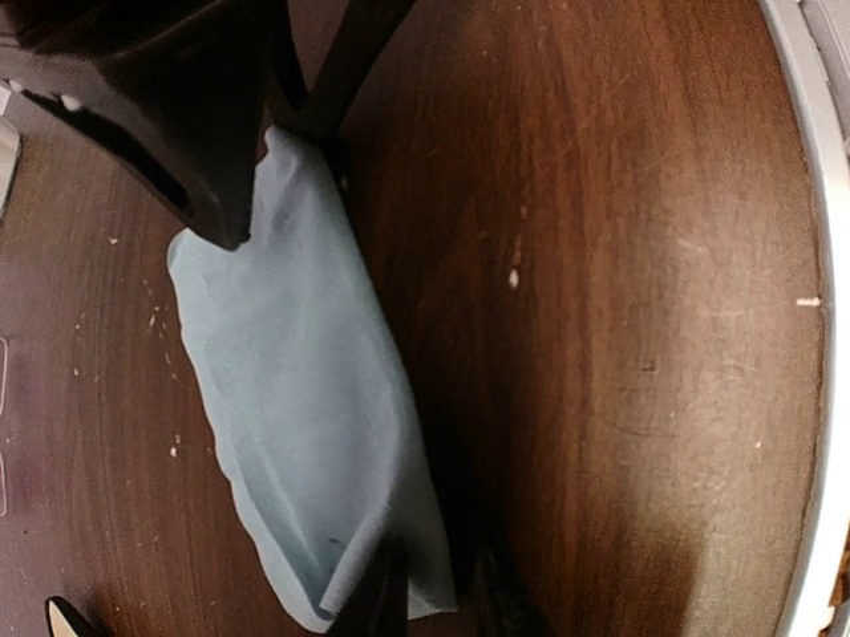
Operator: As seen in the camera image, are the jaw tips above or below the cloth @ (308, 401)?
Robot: In the camera image, the jaw tips are below the cloth @ (308, 401).
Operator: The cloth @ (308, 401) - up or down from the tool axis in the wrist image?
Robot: In the gripper's camera frame, the direction toward the cloth @ (308, 401) is up.
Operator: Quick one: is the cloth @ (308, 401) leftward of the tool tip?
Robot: Yes
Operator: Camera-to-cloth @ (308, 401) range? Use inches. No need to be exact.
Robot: The camera is separated from the cloth @ (308, 401) by 4 inches.
